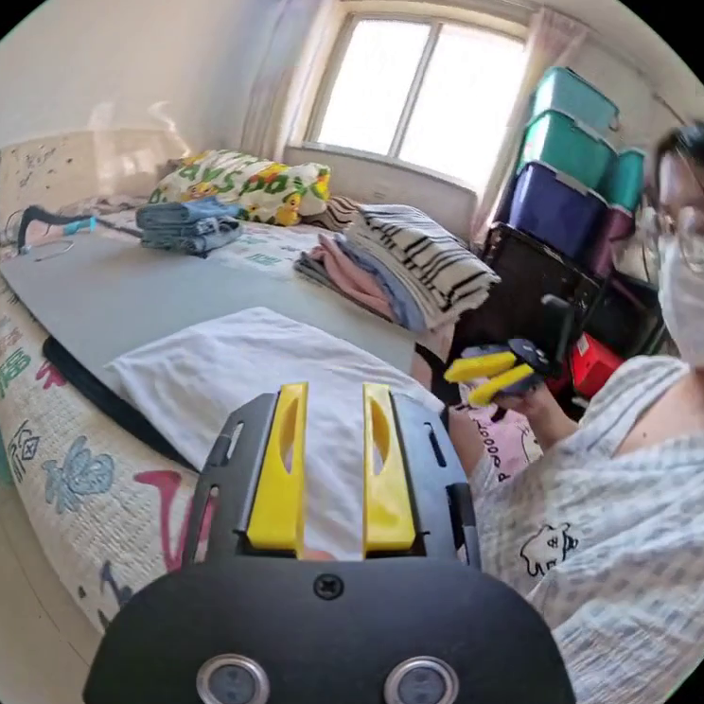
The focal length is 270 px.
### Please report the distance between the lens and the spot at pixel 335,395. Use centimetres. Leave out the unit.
31.6

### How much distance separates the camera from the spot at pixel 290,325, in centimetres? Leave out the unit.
43.0

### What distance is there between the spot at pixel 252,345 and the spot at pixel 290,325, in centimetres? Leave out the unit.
9.6

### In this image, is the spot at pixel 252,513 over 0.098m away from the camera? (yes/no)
No.

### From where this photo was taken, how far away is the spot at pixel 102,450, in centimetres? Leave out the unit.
16.7

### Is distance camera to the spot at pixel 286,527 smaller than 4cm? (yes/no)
No.

